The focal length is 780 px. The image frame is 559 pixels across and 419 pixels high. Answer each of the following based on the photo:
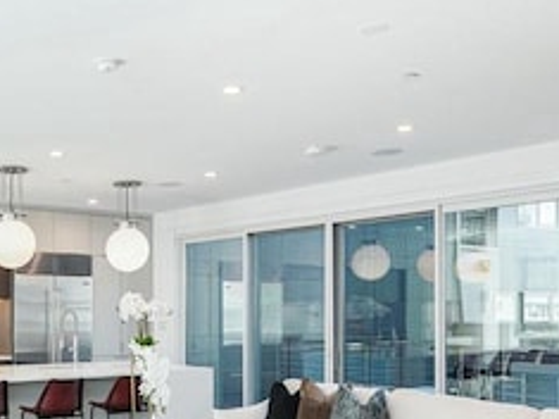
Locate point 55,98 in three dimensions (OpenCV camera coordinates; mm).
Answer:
(-1255, -626, 4291)

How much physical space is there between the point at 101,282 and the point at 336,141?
169 inches

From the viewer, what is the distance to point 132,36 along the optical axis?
3453 mm

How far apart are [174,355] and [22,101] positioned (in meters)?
5.10

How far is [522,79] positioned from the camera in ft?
14.8

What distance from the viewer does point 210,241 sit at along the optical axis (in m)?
8.93

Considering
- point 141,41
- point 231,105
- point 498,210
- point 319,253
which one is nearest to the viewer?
point 141,41

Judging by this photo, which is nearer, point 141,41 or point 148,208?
point 141,41

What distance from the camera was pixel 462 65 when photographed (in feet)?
13.8

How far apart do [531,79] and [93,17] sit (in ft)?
7.95

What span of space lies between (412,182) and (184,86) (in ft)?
10.5

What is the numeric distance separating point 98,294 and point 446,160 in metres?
4.30

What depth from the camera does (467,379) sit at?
6.61 meters

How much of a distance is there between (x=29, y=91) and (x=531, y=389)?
4384 mm

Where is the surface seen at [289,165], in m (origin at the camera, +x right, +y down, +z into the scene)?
(0.04, -0.35, 6.61)

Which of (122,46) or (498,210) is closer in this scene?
(122,46)

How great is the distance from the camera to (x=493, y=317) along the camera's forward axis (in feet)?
21.3

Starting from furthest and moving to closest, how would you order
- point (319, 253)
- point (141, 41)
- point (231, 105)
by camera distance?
point (319, 253) → point (231, 105) → point (141, 41)

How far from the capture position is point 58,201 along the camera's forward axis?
26.9 ft

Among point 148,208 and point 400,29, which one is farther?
point 148,208

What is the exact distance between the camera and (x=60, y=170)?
6384 mm

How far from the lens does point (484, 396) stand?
6502mm

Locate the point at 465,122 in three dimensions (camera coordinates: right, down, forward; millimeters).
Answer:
(1126, -527, 5430)
